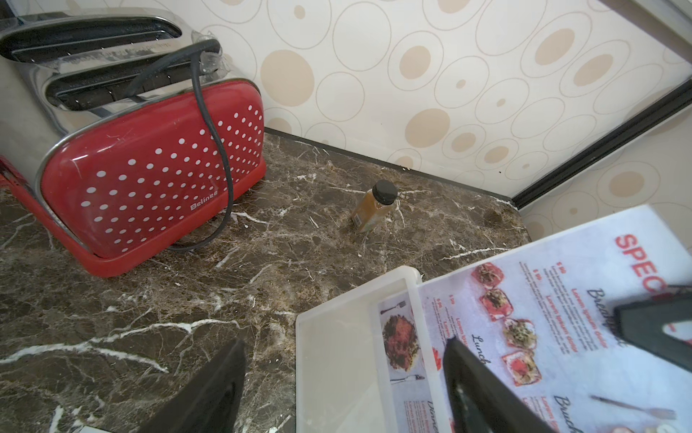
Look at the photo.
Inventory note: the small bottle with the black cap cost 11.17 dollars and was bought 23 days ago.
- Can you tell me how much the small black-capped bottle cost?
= No, I can't tell its price from what I see.
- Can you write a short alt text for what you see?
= A gripper's view of a dark marble-patterned counter with kitchen items on it, against a wall patterned with circles.
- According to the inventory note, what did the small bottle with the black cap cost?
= The small bottle with the black cap cost 11.17 dollars.
- Range to the spot at <280, 257>? Measure in cm. A rough figure will do.
= 40
- I want to know how far the spot at <274, 145> is from the camera. Measure in cm. A rough figure will do.
= 52
- what depth is the spot at <457, 99> at
Measure in cm. A rough figure will do.
= 53
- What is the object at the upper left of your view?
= It is a red and silver toaster with white dots on its side.
- the spot at <142, 69> vs the held menu at <561, 318>, which is further away
= spot at <142, 69>
